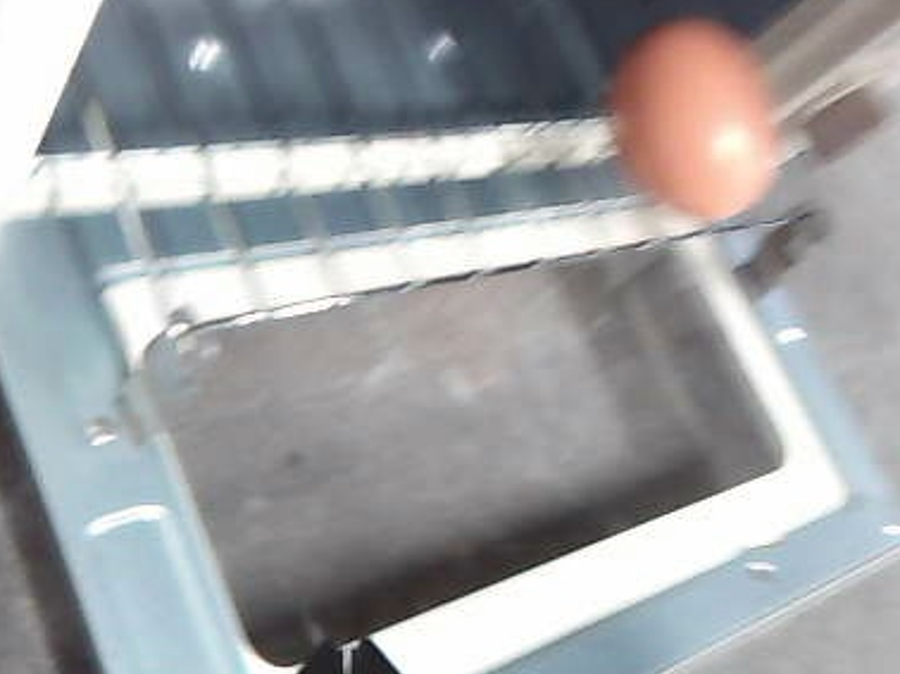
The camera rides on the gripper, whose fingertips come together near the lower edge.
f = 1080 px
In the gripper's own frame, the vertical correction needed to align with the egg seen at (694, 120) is 38 millimetres up.
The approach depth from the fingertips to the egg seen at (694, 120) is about 233 millimetres.
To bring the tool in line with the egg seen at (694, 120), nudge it right.
